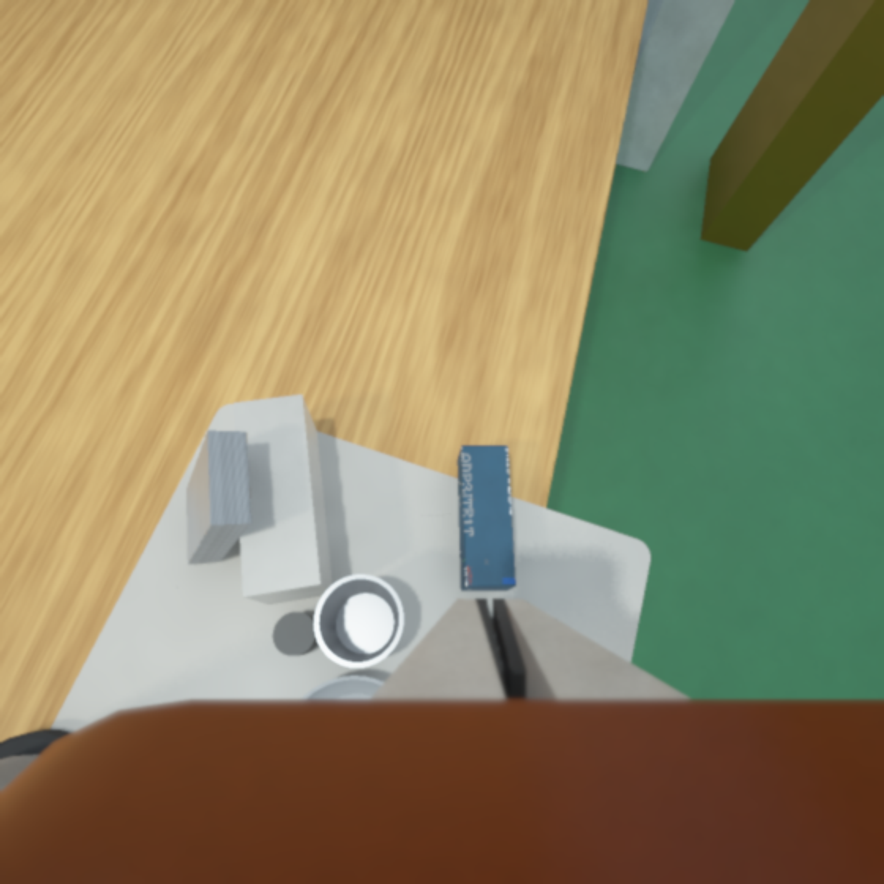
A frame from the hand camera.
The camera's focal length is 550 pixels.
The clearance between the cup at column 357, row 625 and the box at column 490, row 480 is 0.050 m.
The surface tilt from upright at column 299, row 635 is 90°.
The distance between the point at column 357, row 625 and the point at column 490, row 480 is 0.148 m.
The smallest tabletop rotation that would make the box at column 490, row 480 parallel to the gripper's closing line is 89°.
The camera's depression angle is 69°.
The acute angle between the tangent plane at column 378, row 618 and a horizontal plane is 0°.
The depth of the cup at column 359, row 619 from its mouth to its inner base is 0.058 m.
